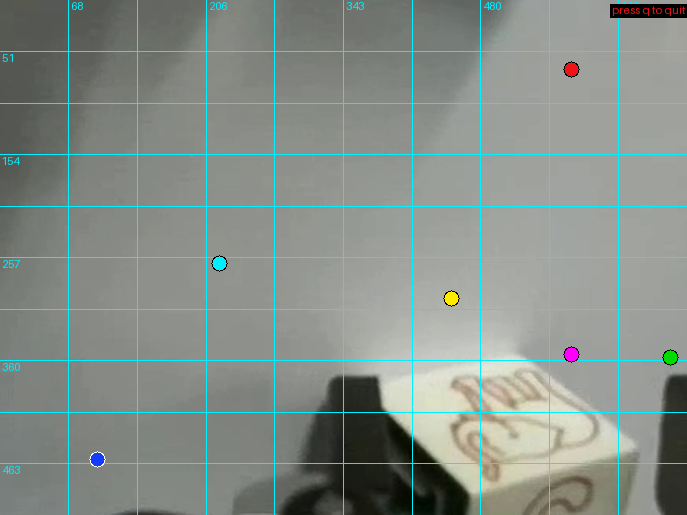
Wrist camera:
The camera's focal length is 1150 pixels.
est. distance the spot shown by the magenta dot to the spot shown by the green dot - 24 millimetres
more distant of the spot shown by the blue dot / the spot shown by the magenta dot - the spot shown by the magenta dot
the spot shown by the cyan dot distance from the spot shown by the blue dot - 32 millimetres
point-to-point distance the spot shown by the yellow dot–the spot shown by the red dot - 38 millimetres
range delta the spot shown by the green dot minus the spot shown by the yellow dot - 30 millimetres
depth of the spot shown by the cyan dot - 153 millimetres
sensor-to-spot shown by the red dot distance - 168 millimetres
